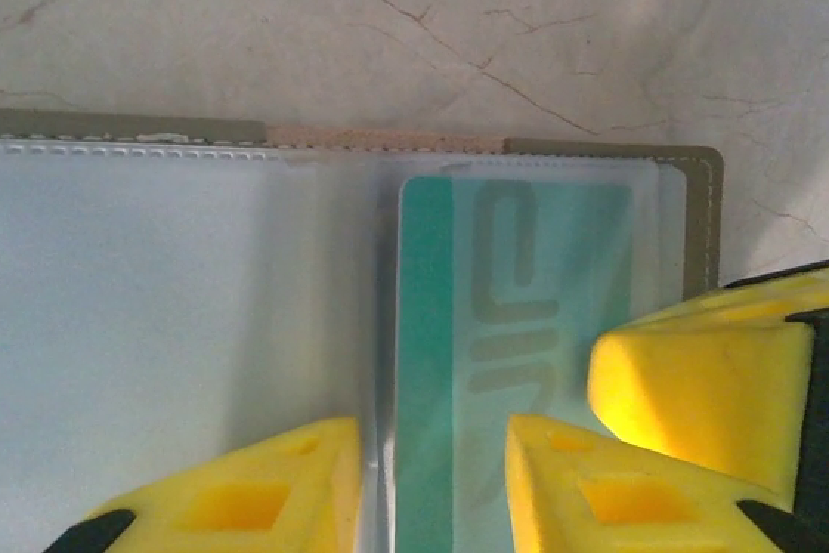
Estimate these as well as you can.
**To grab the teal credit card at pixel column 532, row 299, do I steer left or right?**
The answer is right.

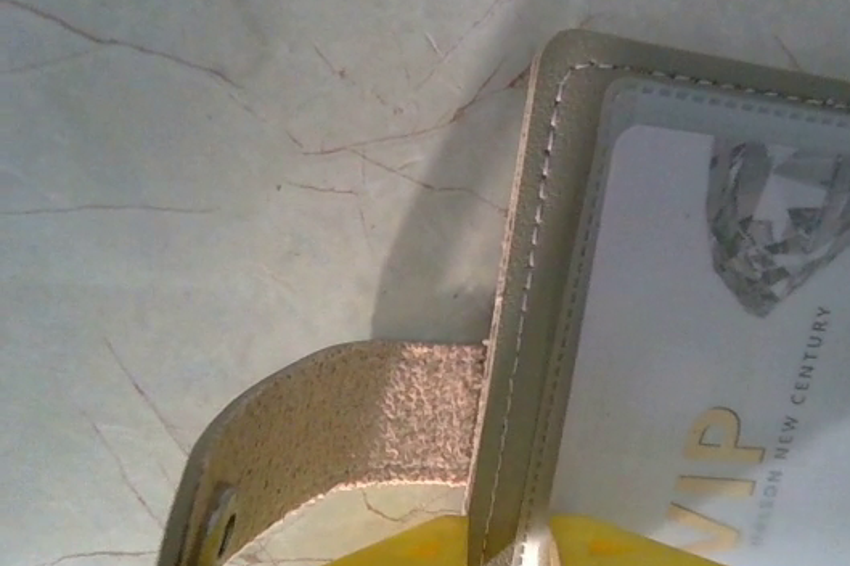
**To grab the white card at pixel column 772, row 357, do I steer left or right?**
The answer is right.

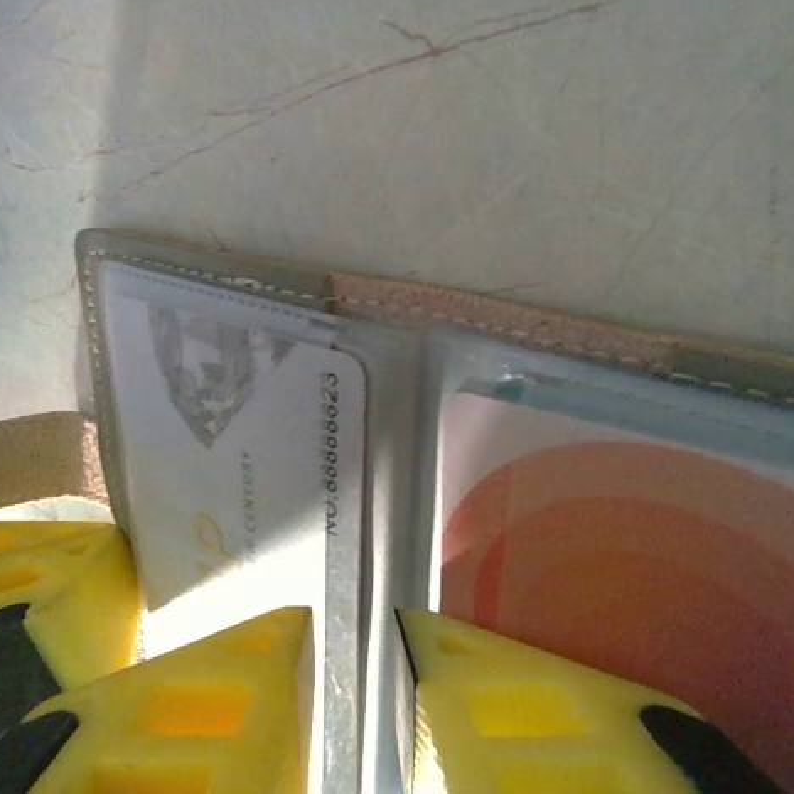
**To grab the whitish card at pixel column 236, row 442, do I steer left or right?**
The answer is left.

